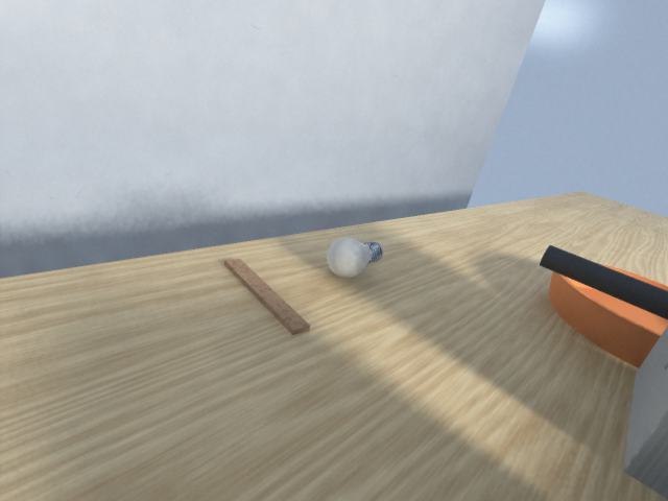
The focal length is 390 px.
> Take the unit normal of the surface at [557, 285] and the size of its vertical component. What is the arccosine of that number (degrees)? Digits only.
83
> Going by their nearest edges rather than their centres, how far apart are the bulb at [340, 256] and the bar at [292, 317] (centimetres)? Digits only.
4
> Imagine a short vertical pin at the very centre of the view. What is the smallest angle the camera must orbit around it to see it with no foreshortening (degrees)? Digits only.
22
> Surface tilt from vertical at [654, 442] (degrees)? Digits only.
0
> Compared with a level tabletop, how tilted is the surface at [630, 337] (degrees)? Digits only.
81
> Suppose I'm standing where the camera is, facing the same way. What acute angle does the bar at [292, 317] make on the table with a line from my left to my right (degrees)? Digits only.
50
